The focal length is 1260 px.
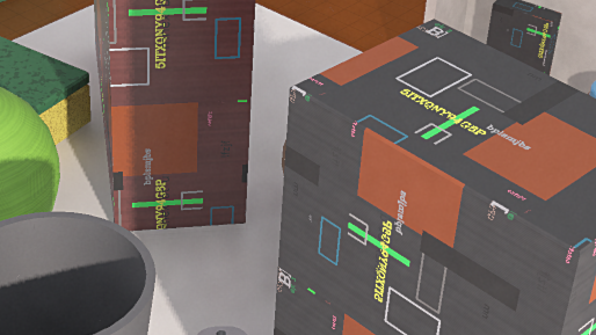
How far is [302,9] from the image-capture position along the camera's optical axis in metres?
2.201

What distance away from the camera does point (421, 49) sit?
368 millimetres

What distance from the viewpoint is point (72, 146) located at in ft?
1.981

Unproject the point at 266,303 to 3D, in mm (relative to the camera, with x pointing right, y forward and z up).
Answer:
(-13, 521, -56)

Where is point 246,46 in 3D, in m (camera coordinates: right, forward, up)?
(-0.021, 0.509, 0.049)

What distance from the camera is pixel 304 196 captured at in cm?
36.2

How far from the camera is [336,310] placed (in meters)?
0.372

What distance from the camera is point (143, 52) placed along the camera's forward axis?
1.647 feet

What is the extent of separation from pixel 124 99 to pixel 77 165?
0.294 feet

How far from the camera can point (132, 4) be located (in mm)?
488

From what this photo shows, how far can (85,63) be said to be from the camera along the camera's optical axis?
667 millimetres

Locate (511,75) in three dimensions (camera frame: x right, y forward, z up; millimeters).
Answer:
(61, 359, 26)

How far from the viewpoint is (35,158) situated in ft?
1.646
